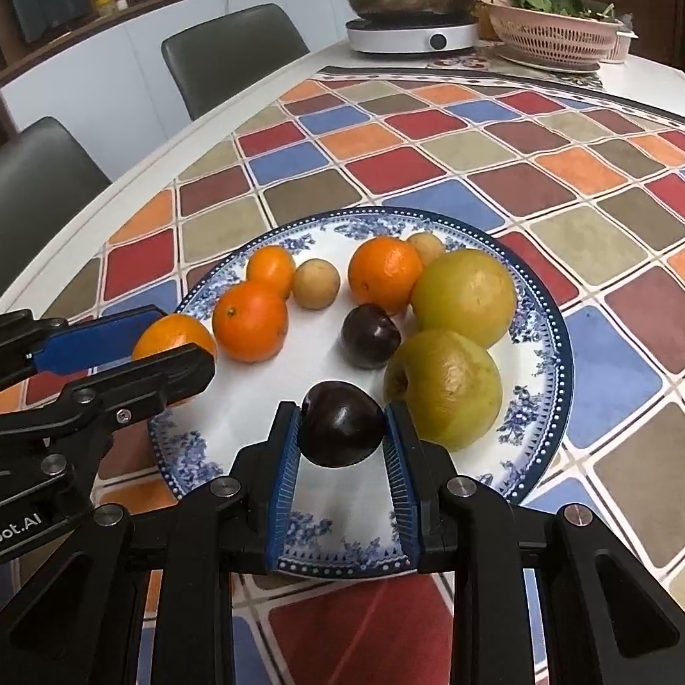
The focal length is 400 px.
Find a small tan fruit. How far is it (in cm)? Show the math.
Pixel: (315, 280)
Edges: (310, 309), (322, 259)
Span in pixels = √((322 - 310)² + (309 - 259)²) = 51 px
Actual span ≈ 2.8 cm
Depth = focal length × actual span / span in pixels = 400 × 2.8 / 51 = 22.0 cm
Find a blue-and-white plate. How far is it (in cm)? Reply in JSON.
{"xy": [340, 534], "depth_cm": 13.4}
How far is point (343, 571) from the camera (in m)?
0.121
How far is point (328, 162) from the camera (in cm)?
34.5
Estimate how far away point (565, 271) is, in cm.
21.5
